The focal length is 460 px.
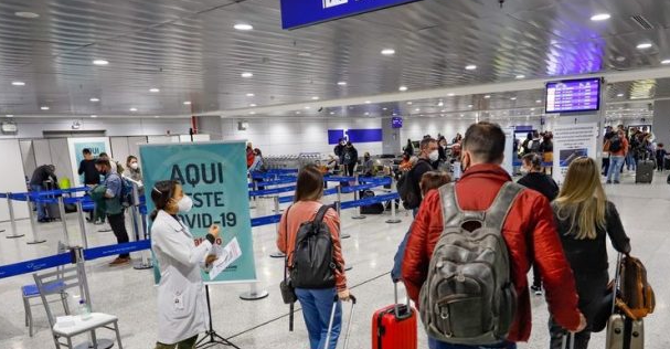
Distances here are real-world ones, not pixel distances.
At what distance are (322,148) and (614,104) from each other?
60.3 feet

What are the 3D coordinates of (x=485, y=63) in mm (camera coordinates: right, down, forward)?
(3416, -2488, 10427)

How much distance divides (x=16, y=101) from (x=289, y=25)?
13.8 metres

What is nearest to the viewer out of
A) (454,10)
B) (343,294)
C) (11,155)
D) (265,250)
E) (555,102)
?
(343,294)

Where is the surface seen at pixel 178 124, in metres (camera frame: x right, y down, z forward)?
(-8.36, -2.63, 25.43)

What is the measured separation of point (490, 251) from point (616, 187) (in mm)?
15329

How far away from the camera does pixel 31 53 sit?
297 inches

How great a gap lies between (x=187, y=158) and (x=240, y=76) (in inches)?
293

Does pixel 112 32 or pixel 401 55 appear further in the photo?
pixel 401 55

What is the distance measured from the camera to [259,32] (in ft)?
22.6

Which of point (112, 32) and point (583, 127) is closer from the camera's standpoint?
point (112, 32)

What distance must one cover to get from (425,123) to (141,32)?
35.1m

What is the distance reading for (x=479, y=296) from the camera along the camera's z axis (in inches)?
63.2

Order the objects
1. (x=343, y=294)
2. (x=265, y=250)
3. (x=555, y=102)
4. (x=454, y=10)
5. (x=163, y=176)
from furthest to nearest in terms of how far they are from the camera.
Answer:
1. (x=555, y=102)
2. (x=265, y=250)
3. (x=454, y=10)
4. (x=163, y=176)
5. (x=343, y=294)

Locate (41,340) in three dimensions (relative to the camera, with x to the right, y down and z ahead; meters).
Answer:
(-3.12, 1.78, 4.95)

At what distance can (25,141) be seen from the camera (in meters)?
14.9

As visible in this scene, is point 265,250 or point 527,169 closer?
point 527,169

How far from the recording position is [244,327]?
15.8 ft

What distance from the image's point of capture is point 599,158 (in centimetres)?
1022

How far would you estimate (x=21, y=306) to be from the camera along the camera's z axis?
241 inches

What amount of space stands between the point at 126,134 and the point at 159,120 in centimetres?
174

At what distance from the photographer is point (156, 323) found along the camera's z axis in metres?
5.14

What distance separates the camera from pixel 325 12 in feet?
9.52
